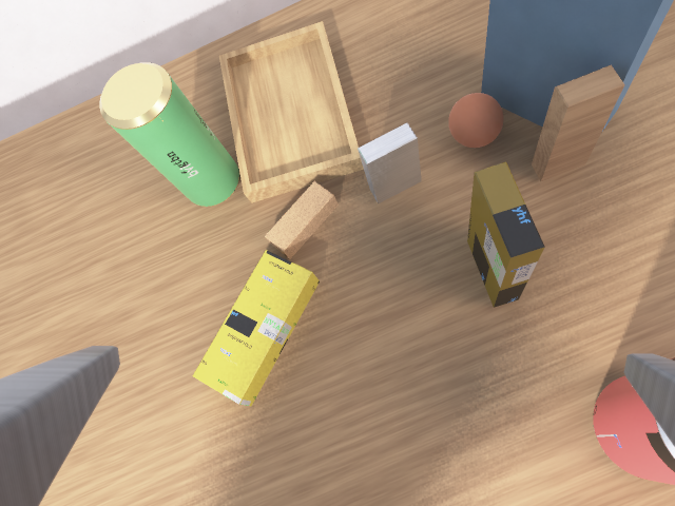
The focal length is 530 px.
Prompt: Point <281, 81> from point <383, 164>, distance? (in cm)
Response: 16.7 centimeters.

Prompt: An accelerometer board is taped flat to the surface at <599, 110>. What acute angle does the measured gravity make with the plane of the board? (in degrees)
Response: 0°.

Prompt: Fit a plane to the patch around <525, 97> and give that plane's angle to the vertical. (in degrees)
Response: 0°.

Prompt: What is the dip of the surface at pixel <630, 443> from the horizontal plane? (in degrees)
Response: 90°.

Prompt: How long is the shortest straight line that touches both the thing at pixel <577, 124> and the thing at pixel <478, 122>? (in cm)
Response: 3.2 centimeters.

